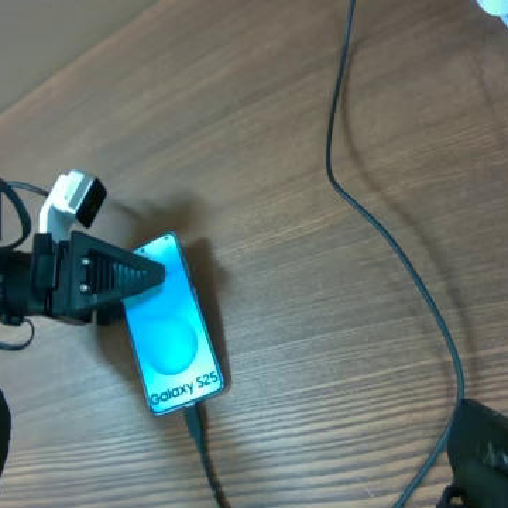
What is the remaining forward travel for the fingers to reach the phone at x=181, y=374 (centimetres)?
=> 22.2 centimetres more.
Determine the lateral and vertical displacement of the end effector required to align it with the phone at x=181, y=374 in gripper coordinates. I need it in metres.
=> You'd move 0.039 metres to the left and 0.170 metres down.
